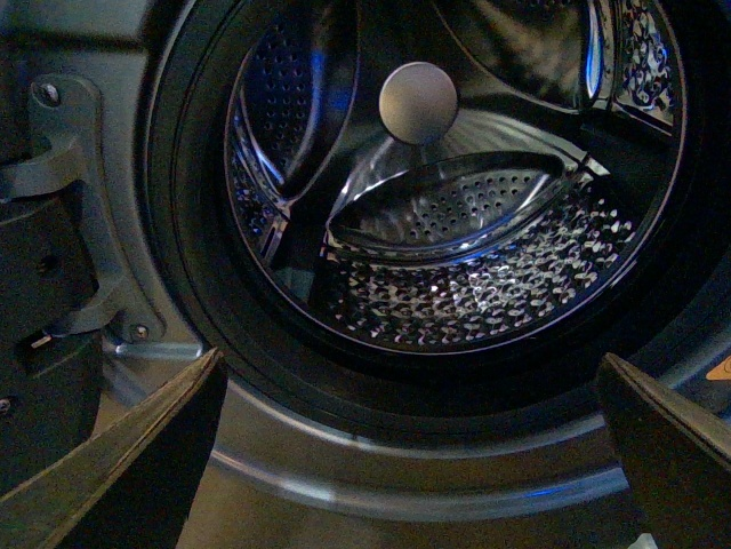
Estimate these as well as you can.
**Question:** Distance of the spot at pixel 173,193 from the lens? Use cm. Round it.
**Answer:** 24

**Question:** Depth estimate for the grey hinge bracket at 69,172, please. Use cm. Round it.
**Answer:** 22

**Question:** Tell me which of the spot at pixel 104,262 and the spot at pixel 418,93 sits nearer to the lens.
**Answer:** spot at pixel 104,262

**Question:** Relative to the camera, is the drum at 457,287 farther off than the spot at pixel 131,291? Reply YES or NO.
**Answer:** YES

**Question:** What depth does the camera see the spot at pixel 447,289 at? Use cm. Round it.
**Answer:** 65

**Question:** What's the camera's distance to the spot at pixel 404,104? Use cm. Round it.
**Answer:** 63

**Question:** What's the distance to the spot at pixel 594,301 from the camera position? Use cm. Round it.
**Answer:** 37

